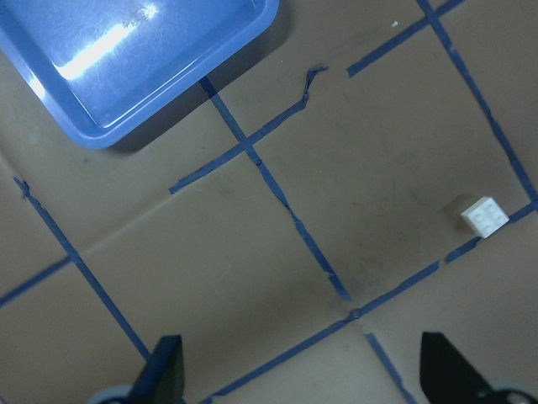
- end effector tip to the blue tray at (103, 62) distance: 39.1 cm
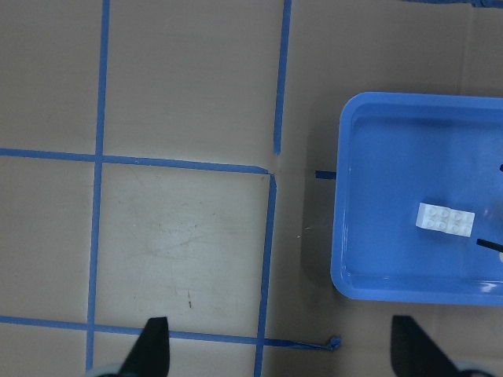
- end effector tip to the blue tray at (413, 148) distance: 39.7 cm
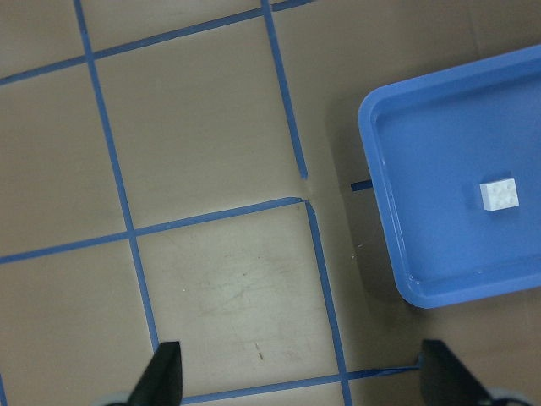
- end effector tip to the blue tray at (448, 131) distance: 40.3 cm
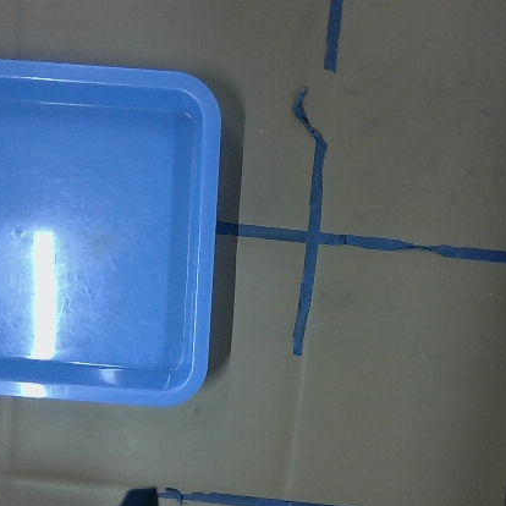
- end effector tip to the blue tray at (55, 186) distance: 39.9 cm
